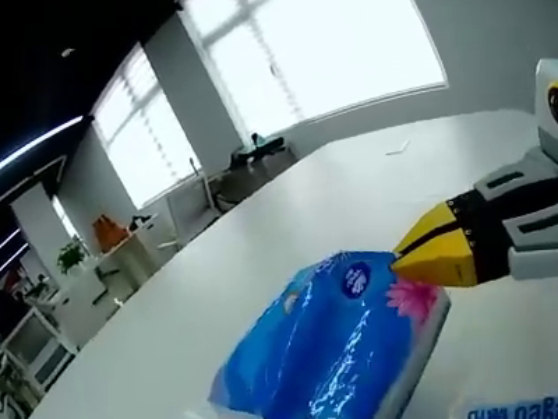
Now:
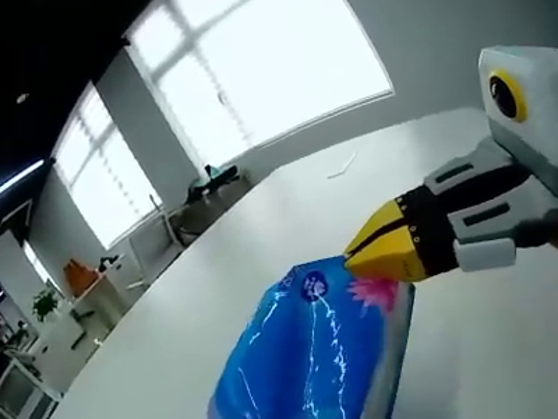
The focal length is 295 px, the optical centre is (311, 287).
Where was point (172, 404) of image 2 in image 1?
[229, 349]
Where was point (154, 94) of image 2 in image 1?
[204, 60]
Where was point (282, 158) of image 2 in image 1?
[331, 135]
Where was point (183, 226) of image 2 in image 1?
[221, 193]
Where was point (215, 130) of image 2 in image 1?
[264, 101]
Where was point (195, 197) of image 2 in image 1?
[239, 164]
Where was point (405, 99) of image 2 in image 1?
[458, 93]
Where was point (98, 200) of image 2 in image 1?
[135, 160]
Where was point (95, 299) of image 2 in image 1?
[122, 257]
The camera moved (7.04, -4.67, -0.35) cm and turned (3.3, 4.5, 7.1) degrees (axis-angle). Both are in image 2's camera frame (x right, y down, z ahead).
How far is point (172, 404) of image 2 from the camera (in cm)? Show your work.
In image 1: (229, 349)
Lens distortion: too large to triangulate
Depth by eye: about 34.8 cm
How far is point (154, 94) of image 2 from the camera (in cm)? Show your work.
In image 1: (204, 60)
Lens distortion: too large to triangulate
Depth by eye: about 214.5 cm
